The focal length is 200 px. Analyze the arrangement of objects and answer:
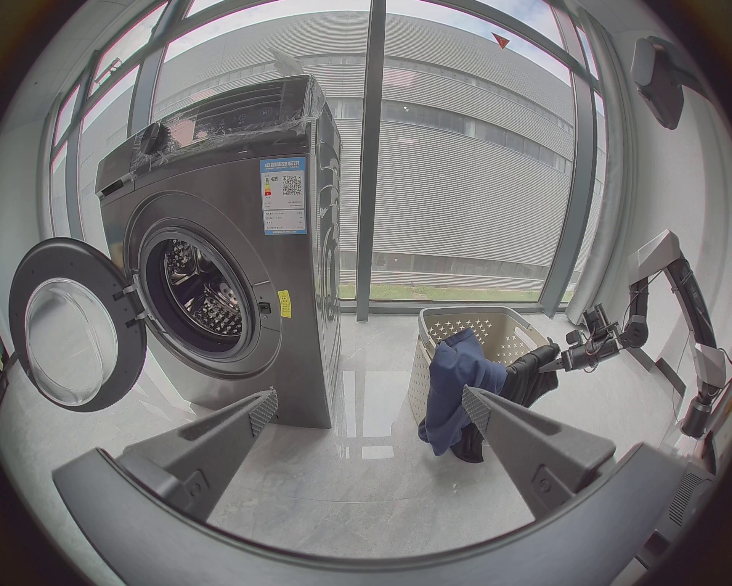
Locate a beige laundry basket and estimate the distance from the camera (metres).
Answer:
[489, 312], 0.630 metres

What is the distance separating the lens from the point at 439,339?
0.653 meters

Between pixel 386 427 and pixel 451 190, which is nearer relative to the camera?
pixel 386 427

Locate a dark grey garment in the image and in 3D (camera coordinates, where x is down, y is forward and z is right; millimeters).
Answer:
[533,375], at (219, 403, 444)

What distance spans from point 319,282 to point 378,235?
80.9 centimetres

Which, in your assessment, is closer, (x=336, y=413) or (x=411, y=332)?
(x=336, y=413)

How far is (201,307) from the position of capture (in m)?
0.472

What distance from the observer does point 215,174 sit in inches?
9.06

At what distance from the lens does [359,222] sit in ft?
2.929

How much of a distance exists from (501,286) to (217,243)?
159.4cm

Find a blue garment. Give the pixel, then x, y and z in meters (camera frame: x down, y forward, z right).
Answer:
(458, 375), at (0.169, 0.364, 0.190)

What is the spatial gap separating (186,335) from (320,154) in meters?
0.545

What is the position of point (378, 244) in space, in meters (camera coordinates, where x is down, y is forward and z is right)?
(-0.273, 1.108, 0.072)

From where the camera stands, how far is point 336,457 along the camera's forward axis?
485 mm

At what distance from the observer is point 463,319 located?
2.062ft

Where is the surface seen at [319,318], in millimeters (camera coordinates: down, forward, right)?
(49, 362, -85)

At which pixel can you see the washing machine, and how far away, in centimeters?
[228,228], 27.5 centimeters

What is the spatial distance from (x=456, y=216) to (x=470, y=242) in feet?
0.646

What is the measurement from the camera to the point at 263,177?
0.240m

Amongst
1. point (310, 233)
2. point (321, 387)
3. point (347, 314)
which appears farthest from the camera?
point (347, 314)

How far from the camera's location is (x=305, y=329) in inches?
14.27
